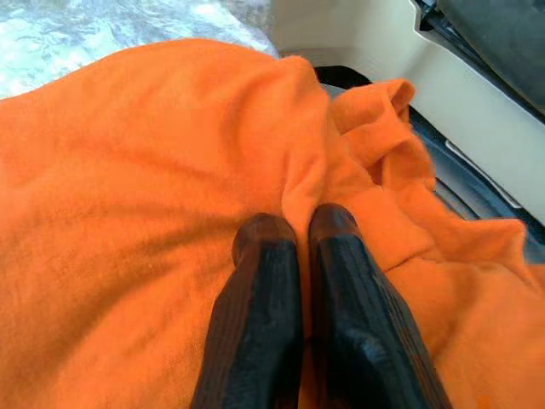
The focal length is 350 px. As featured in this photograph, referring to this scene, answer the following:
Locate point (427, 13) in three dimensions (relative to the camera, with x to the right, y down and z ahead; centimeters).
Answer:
(14.4, -17.0, 31.6)

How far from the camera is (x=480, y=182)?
0.36m

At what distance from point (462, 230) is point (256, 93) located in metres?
0.10

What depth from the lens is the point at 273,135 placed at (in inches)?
4.04

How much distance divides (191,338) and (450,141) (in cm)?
36.0

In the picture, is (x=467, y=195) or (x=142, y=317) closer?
(x=142, y=317)

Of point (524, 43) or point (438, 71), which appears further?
point (438, 71)

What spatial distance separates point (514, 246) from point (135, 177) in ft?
0.47

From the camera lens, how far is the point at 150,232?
0.09 meters

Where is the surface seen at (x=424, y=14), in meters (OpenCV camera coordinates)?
(0.141, -0.170, 0.317)

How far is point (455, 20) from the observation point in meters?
0.30

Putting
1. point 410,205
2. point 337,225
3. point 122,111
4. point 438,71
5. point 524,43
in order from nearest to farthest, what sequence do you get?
point 337,225, point 122,111, point 410,205, point 524,43, point 438,71

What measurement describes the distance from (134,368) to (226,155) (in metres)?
0.06

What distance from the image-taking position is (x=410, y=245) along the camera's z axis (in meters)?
0.10

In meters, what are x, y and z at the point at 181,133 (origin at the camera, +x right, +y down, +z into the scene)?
(-0.026, -0.019, 0.101)

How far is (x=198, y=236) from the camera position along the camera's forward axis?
95 millimetres

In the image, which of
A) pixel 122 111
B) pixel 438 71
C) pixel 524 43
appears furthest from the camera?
pixel 438 71

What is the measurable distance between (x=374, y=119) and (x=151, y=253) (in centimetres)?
11.4

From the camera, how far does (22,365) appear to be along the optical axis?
0.253ft

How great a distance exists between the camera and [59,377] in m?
0.08

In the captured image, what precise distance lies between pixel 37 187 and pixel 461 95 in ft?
1.16

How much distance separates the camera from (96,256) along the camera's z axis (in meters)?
0.09

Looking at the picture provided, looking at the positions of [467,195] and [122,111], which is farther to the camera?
[467,195]
